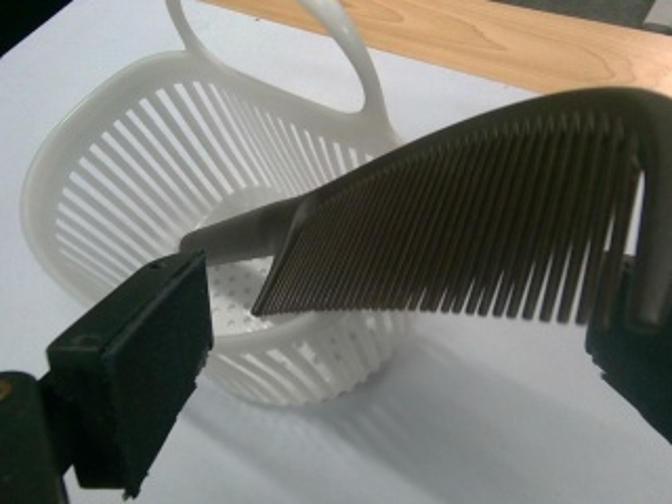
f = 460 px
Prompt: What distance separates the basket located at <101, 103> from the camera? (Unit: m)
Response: approx. 0.182 m

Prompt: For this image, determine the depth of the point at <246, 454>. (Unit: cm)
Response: approx. 18.8 cm

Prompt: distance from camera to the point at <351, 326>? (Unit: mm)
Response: approx. 136 mm

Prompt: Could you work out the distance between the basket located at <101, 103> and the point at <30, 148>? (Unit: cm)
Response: approx. 19.6 cm

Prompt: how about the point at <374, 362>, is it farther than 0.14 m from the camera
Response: yes

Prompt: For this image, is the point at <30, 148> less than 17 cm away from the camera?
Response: no

